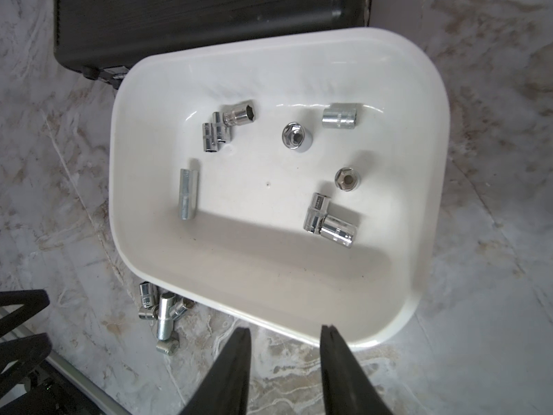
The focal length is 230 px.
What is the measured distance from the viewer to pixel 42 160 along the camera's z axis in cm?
39.2

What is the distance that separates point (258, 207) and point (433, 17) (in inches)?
7.43

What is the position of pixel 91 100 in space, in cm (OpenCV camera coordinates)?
(-25.3, -13.7, 32.9)

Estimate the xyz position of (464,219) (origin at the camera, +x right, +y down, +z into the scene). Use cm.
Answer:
(13.1, 0.8, 15.6)

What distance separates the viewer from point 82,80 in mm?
335

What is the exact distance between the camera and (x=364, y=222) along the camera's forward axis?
0.182m

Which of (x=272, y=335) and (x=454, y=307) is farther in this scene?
(x=272, y=335)

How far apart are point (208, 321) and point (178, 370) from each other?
82mm

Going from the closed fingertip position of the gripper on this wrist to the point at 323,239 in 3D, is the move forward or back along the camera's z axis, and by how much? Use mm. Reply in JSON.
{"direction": "forward", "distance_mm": 102}

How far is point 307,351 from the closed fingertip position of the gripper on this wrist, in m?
0.140

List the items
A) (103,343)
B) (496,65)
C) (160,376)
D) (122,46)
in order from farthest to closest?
1. (103,343)
2. (160,376)
3. (122,46)
4. (496,65)

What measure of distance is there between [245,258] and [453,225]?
0.173 meters

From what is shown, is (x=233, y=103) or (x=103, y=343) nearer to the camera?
(x=233, y=103)

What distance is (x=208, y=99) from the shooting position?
230 millimetres

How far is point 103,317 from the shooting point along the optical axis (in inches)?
13.57

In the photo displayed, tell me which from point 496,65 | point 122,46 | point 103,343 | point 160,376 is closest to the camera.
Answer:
point 496,65

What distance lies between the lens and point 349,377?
66mm

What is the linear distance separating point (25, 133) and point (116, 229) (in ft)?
1.223

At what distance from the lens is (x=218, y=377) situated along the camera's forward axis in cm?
6.8

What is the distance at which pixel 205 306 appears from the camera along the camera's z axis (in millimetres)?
263

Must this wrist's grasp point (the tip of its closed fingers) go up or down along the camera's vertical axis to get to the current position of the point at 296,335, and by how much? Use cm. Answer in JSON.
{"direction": "down", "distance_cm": 2.2}

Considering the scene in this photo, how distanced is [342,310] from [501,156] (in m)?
0.141

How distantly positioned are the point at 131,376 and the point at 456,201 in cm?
42.5

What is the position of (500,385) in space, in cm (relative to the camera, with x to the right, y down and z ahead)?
(15.3, 11.3, 15.3)

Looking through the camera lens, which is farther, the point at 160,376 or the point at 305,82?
the point at 160,376

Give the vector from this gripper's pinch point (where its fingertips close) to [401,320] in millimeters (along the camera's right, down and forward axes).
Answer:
(59, 4, 22)

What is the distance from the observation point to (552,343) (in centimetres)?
14.0
